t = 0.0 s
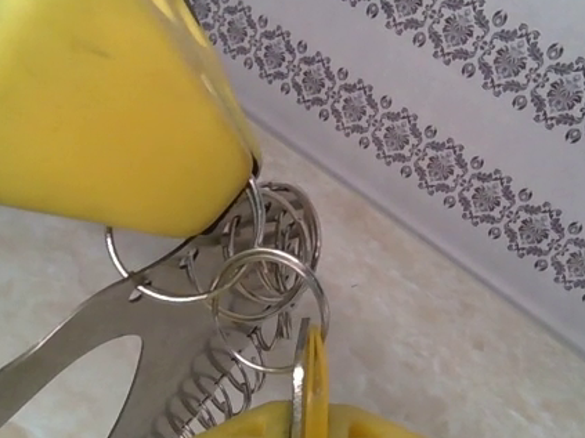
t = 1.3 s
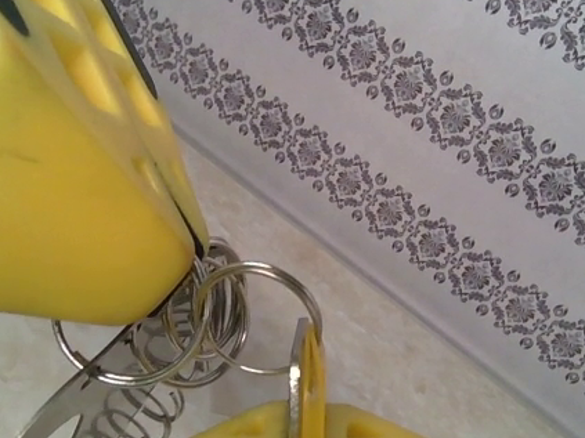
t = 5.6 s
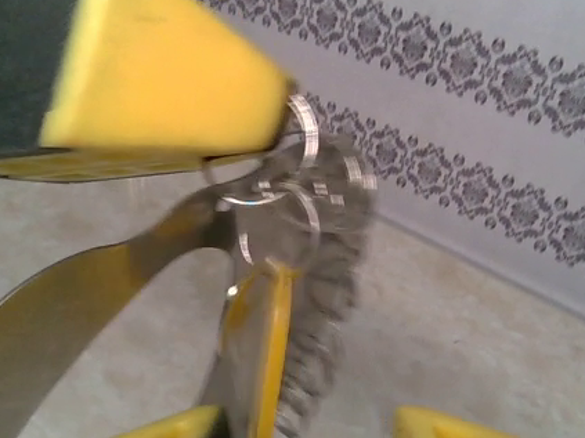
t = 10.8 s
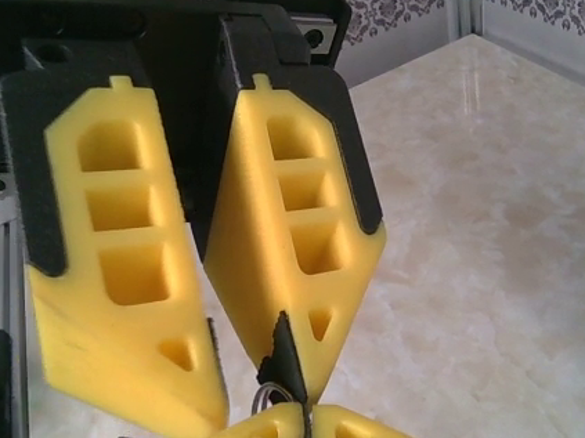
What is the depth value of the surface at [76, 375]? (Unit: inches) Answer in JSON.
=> {"result_in": 4}
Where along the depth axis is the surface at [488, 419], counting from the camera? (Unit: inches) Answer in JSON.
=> {"result_in": 15}
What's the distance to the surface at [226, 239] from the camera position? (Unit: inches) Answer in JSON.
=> {"result_in": 5}
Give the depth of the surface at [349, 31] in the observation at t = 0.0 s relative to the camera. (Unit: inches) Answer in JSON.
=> {"result_in": 23}
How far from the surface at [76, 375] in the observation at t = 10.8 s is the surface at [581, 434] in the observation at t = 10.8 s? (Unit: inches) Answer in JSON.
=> {"result_in": 15}
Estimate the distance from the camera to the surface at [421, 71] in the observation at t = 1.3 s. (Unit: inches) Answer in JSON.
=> {"result_in": 22}
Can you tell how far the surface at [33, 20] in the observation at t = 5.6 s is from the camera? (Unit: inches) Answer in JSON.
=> {"result_in": 3}
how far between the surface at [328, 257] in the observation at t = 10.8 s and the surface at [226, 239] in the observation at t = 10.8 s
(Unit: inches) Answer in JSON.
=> {"result_in": 1}
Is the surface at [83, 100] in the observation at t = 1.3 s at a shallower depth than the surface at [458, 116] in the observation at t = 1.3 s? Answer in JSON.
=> {"result": true}
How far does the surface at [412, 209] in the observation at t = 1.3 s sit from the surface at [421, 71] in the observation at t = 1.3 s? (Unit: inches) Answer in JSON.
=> {"result_in": 6}
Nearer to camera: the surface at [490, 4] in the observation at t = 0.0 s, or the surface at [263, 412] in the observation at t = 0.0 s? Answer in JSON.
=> {"result": "surface at [263, 412] in the observation at t = 0.0 s"}
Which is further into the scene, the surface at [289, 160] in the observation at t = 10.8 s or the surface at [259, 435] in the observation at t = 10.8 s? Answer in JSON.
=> {"result": "surface at [289, 160] in the observation at t = 10.8 s"}
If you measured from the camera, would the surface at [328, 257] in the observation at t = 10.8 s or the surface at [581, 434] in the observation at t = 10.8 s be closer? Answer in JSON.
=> {"result": "surface at [328, 257] in the observation at t = 10.8 s"}
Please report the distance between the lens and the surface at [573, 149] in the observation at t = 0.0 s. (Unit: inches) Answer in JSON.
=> {"result_in": 20}
